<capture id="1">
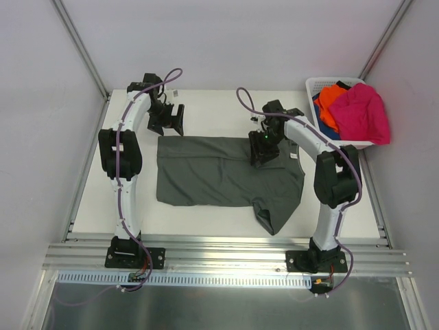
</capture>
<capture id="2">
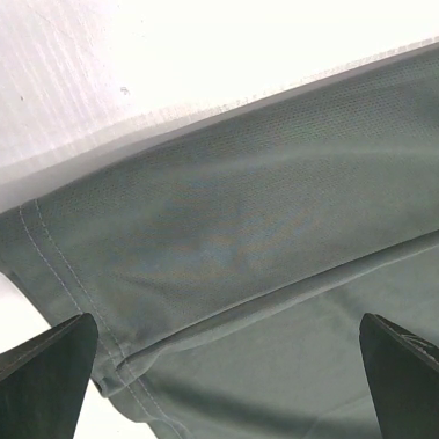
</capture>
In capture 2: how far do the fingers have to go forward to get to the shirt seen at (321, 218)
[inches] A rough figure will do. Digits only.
3

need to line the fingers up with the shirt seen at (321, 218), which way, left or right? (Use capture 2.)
right

